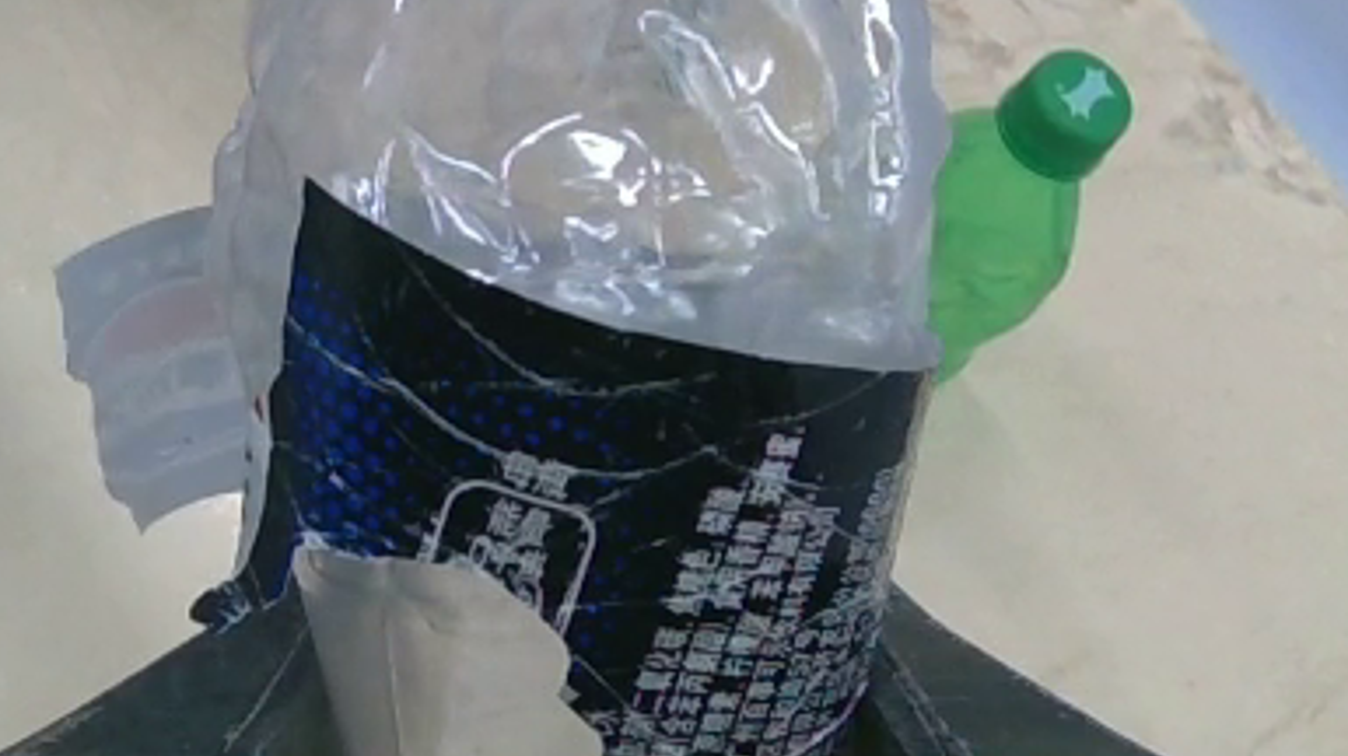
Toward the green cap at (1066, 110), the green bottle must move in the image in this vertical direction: up.
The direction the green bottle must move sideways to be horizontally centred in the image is left.
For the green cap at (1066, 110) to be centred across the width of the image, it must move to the left.
